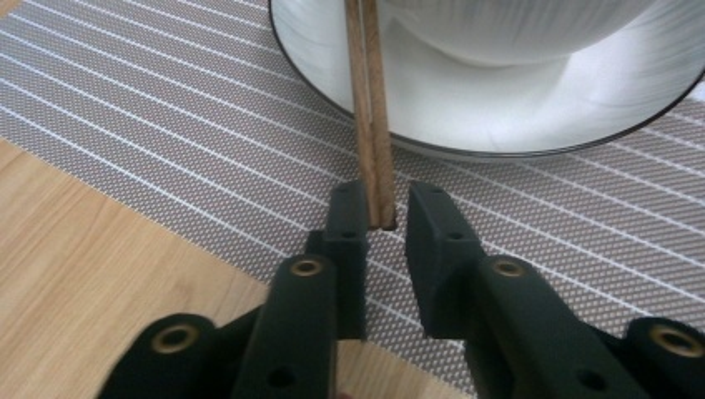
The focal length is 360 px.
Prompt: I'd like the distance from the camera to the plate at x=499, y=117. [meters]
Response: 0.147m.

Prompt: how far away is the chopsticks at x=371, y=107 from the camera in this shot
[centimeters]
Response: 10.6cm.

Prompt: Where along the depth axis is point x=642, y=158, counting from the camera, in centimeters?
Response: 14.3cm.

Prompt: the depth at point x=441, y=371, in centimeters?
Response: 11.7cm.

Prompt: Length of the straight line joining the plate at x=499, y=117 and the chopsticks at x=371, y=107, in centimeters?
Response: 6.8cm.

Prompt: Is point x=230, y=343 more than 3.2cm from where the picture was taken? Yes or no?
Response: Yes.

